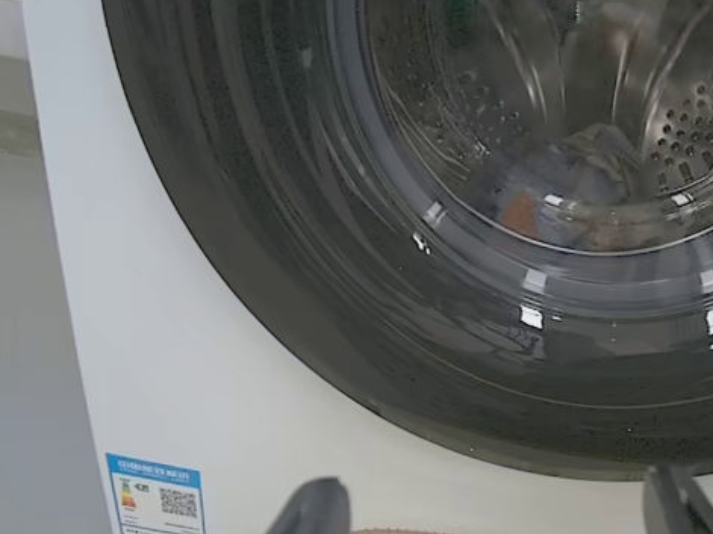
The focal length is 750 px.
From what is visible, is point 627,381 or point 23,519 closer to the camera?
point 627,381

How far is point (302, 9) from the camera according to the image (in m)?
0.360

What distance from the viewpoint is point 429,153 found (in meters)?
0.399

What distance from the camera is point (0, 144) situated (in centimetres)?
105.7

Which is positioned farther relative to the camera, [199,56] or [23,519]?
[23,519]

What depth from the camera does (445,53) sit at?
15.14 inches

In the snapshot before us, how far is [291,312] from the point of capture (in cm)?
39.3

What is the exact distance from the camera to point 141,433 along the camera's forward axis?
1.621 feet

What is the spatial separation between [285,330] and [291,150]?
9.2 cm

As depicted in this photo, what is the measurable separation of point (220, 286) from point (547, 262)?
181mm

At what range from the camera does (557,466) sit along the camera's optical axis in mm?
407

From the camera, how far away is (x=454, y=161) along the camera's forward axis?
401 mm

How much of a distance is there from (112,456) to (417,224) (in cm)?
26.2

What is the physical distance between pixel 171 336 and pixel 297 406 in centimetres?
8.1

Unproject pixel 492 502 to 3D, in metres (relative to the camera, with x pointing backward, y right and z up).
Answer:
(-0.469, 0.088, -0.156)

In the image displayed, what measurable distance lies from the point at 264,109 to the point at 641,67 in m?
0.184

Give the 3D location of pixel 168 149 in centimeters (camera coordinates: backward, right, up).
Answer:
(-36.9, -8.3, 5.2)

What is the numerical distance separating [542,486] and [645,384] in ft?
0.377

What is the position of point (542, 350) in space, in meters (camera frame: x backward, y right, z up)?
(-0.392, 0.101, -0.045)

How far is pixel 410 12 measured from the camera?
14.76 inches
